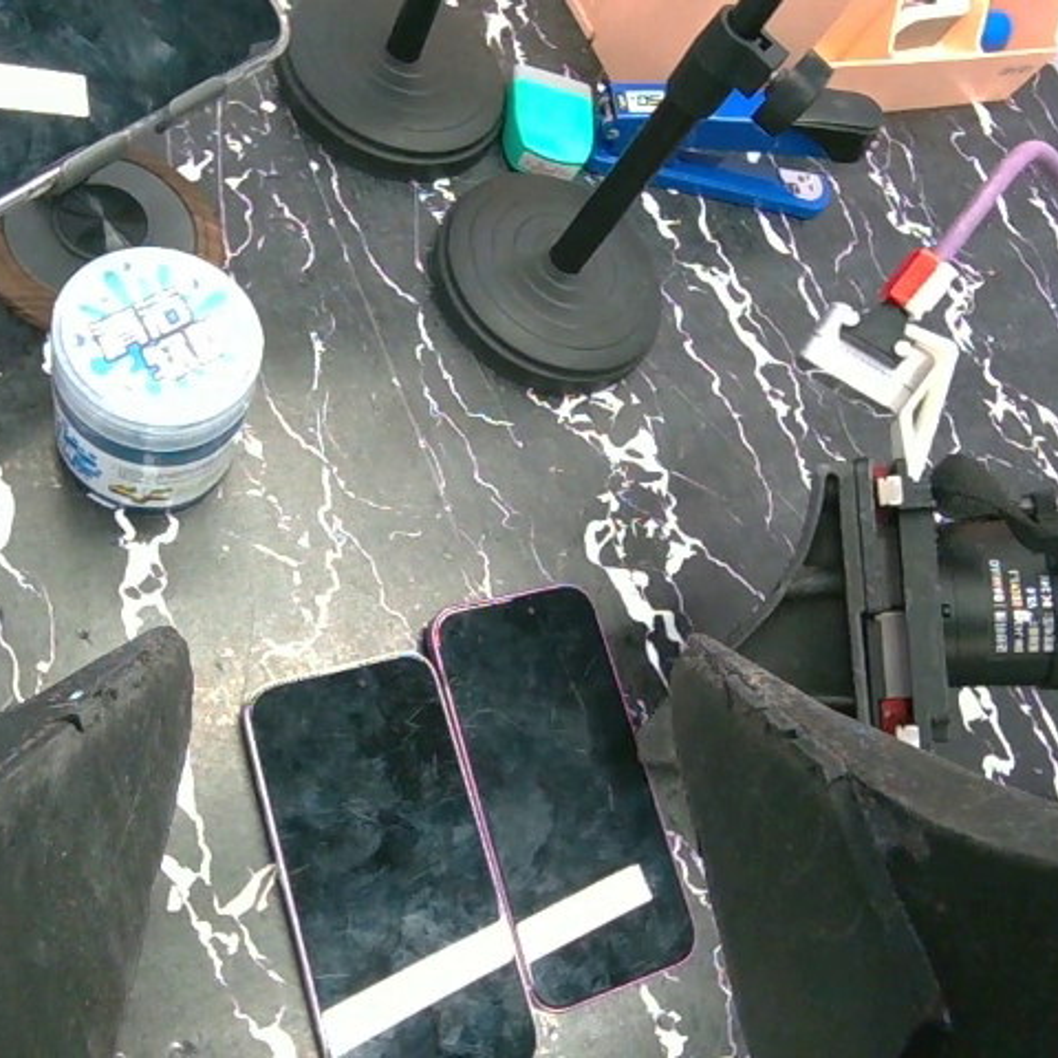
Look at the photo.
### camera frame: the location of the dark phone @ <386, 860> relative to the wooden stand @ <95, 225>, as left/right, up/down, forward/back distances? [cm] Count right and up and forward as positive.
(+11.5, -22.9, -4.4)

### In the image, to move the wooden stand @ <95, 225> to the purple phone @ <565, 794>, is the direction down or up?
down

### The purple phone @ <565, 794> stays where it is. Does the tin @ <157, 375> need to be moved left or right to reach it?
right

### On the screen, to get to the dark phone @ <386, 860>, which vertical direction does the tin @ <157, 375> need to take?
down

### Is the tin @ <157, 375> too wide for a 8cm grip? True or false?
false

